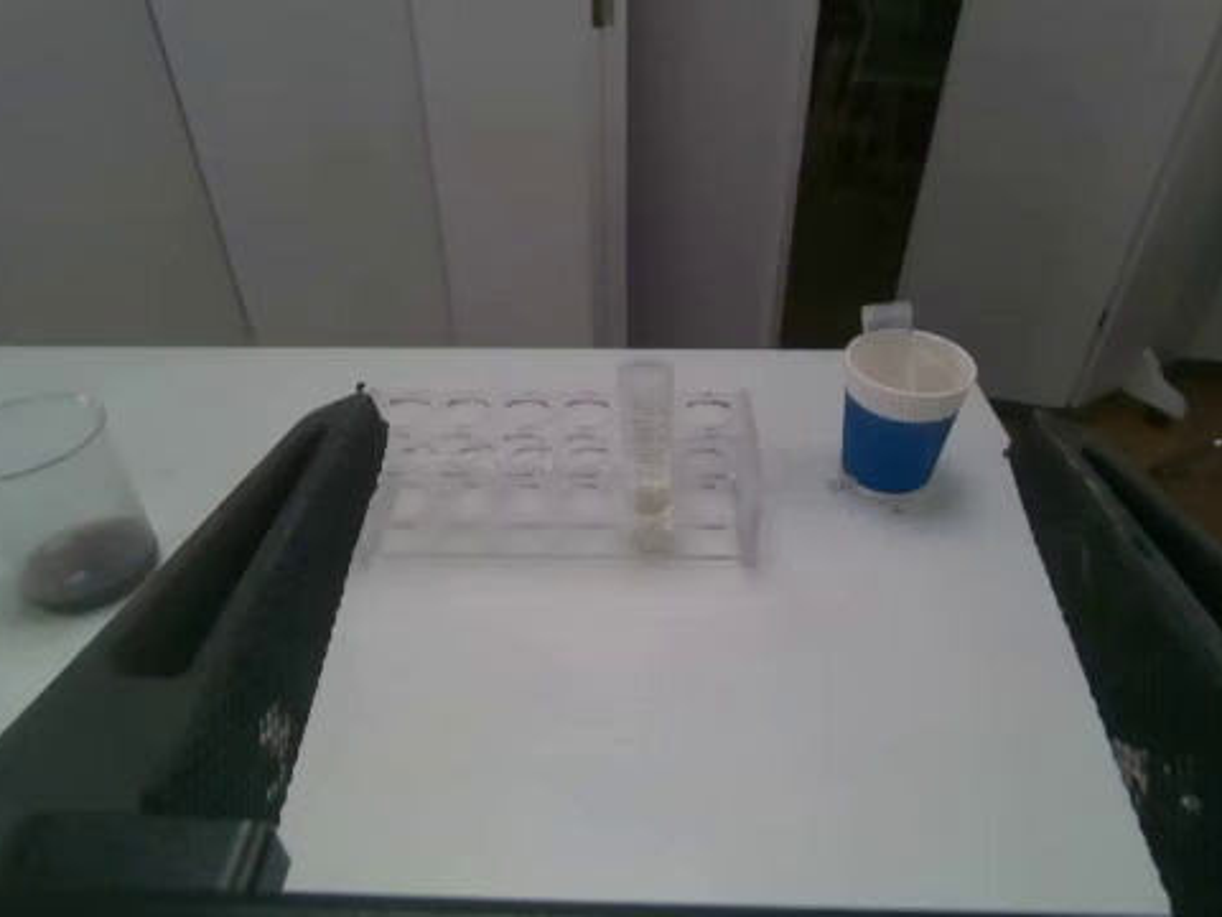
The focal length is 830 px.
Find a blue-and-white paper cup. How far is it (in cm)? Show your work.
Pixel: (907, 390)
Edge pixels: (906, 493), (912, 333)
Span in the image = sqrt((912 - 906)^2 + (493 - 333)^2) = 160 px
Real span ≈ 10.1 cm
Depth = focal length * real span / span in the image = 830 * 10.1 / 160 = 52.4 cm
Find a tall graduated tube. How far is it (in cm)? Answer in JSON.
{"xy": [642, 373], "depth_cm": 44.3}
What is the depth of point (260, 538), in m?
0.09
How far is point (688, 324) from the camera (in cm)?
147.5
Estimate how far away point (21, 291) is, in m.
1.34
